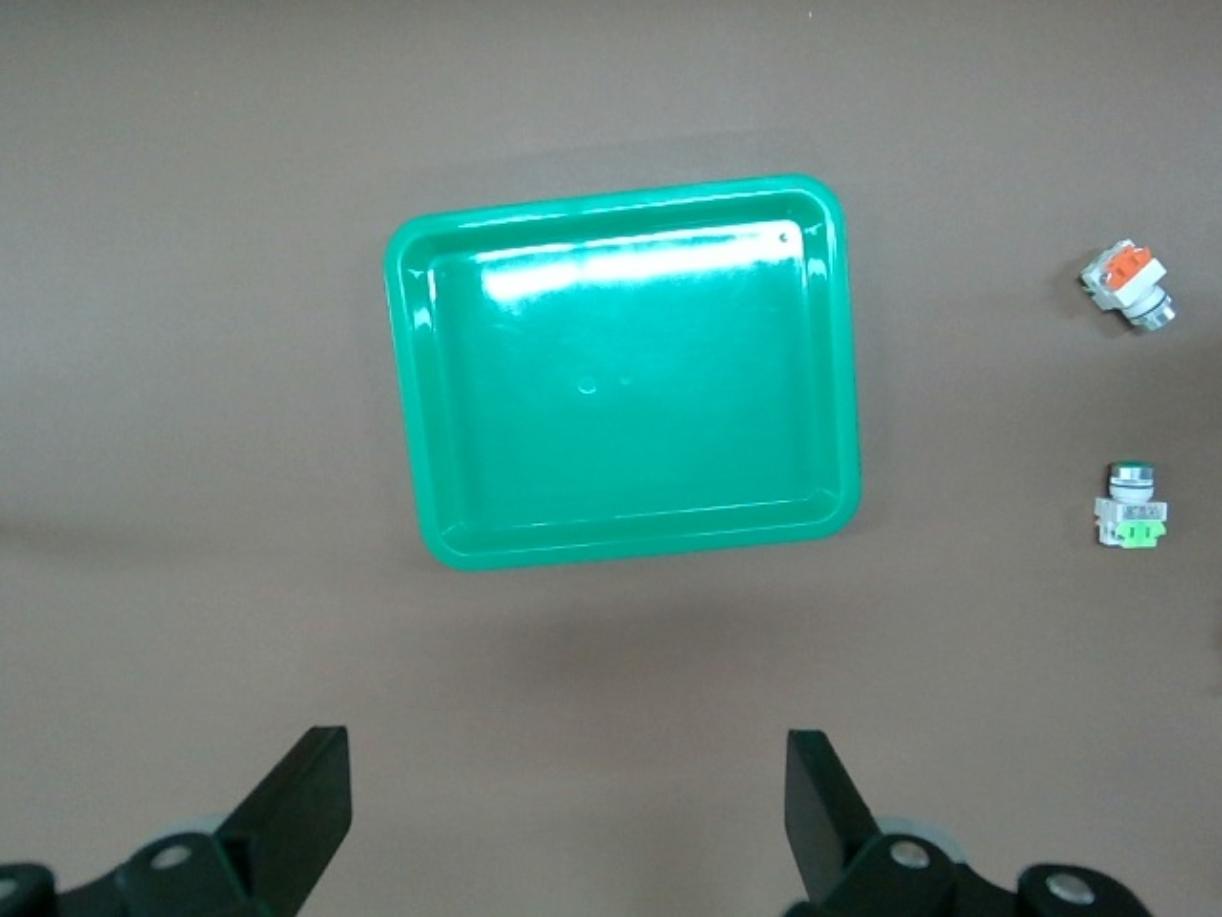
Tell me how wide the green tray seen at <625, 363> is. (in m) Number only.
0.328

